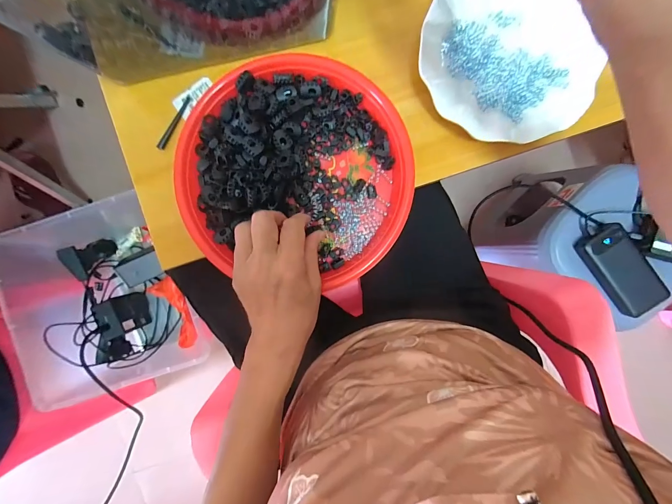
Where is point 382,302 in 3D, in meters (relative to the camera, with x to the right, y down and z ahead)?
(0.079, 0.085, 0.507)

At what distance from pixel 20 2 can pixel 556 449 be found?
1.592 feet

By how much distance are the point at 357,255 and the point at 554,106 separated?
0.259m

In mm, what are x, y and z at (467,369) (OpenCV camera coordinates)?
(120, 108, 275)

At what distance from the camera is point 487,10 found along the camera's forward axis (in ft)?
1.054

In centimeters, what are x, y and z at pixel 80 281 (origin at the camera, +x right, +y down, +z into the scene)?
(-52.4, 6.0, 61.4)

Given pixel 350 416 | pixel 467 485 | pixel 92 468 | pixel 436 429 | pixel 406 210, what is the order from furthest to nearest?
pixel 92 468, pixel 406 210, pixel 350 416, pixel 436 429, pixel 467 485

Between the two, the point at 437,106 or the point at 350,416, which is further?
the point at 437,106

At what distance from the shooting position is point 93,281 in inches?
24.73

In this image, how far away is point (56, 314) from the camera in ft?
1.864

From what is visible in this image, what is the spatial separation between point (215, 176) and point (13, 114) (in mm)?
1024

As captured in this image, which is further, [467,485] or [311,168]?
[311,168]

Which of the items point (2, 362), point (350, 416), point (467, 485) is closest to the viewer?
point (467, 485)

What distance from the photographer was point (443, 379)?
277 millimetres

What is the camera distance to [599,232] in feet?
1.677

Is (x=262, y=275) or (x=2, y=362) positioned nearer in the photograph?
(x=262, y=275)

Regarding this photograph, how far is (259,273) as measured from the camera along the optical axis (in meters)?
0.251

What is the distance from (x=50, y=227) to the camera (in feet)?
1.847

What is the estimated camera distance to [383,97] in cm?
30.6

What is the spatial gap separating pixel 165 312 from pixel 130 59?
486 millimetres

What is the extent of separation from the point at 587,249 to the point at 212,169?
606 mm

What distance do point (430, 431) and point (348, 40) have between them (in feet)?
1.287

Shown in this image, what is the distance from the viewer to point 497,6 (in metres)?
0.321
